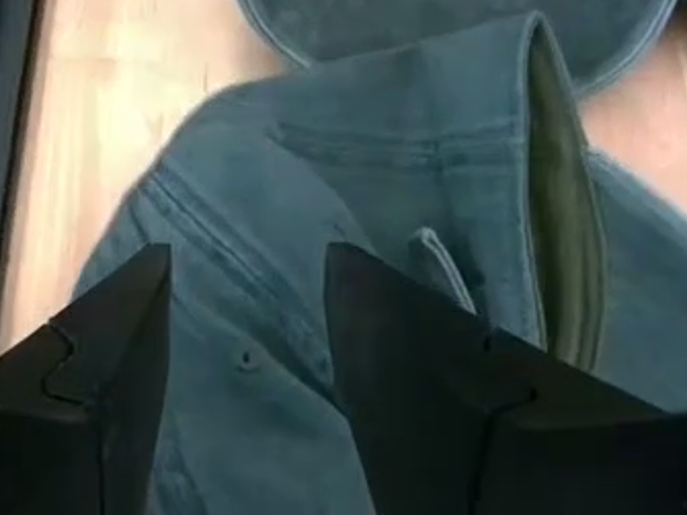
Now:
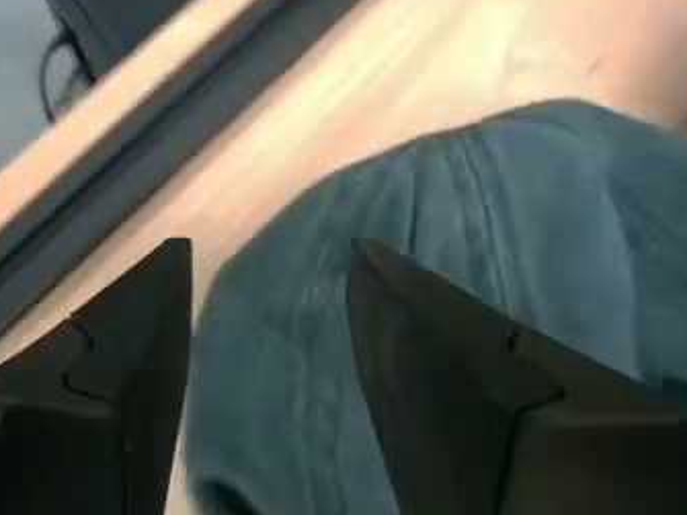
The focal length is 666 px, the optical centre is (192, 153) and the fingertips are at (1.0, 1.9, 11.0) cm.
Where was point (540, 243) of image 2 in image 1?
[245, 216]
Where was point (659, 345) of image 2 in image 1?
[391, 220]
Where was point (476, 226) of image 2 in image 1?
[195, 233]
